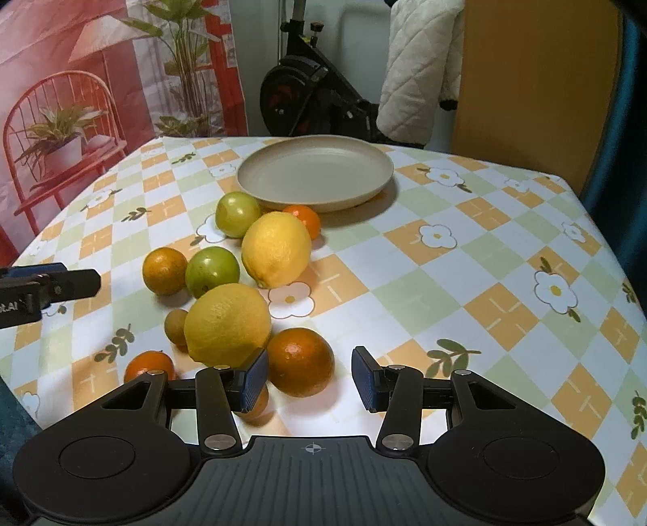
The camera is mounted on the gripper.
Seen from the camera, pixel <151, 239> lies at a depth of 32.2 centimeters.
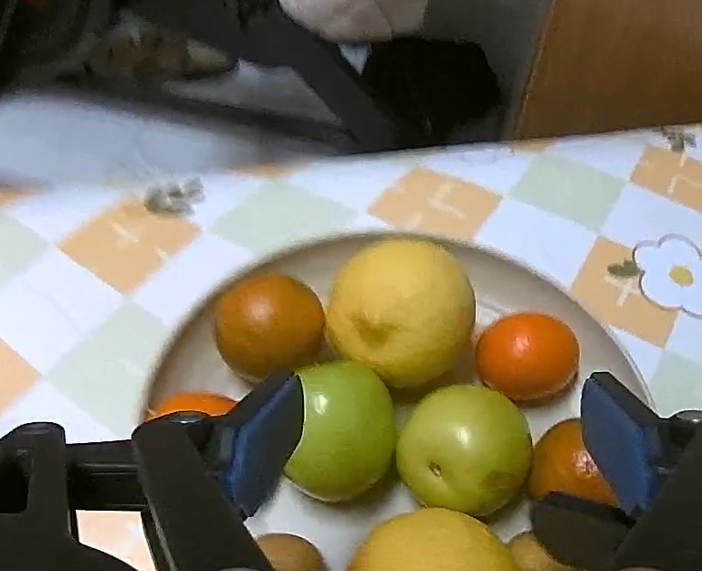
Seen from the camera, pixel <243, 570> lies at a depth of 6.6 centimeters.
